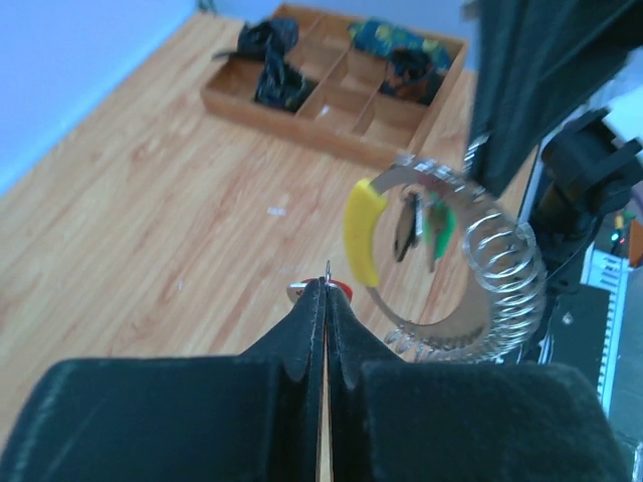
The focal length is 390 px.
(1) The spot at pixel (4, 170) further away than the spot at pixel (414, 145)? Return JSON.
Solution: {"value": true}
(2) What's the distance from my viewpoint to the spot at pixel (493, 334) in cm? Return JSON.
Solution: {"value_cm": 16}
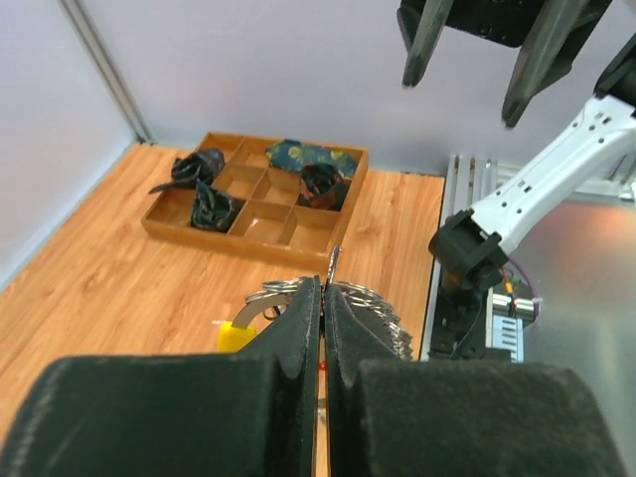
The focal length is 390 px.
(3) The spot at pixel (133, 446) further away than the spot at pixel (483, 56)? Return JSON.
Solution: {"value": false}
(4) What's the distance from my viewpoint to the spot at pixel (205, 242) in cm? Return JSON.
Solution: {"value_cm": 67}
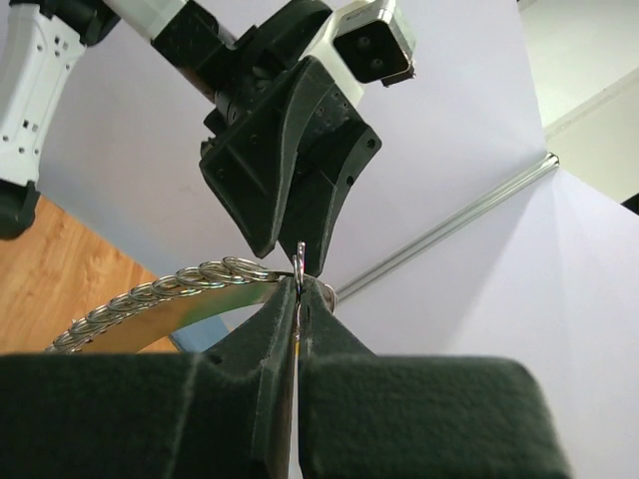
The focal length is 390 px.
(5) The spot at pixel (375, 86) further away than the spot at pixel (111, 408)? Return JSON.
Solution: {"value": true}
(6) What's the distance from my viewpoint to the spot at pixel (75, 270) in cm? Return JSON.
Solution: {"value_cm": 65}
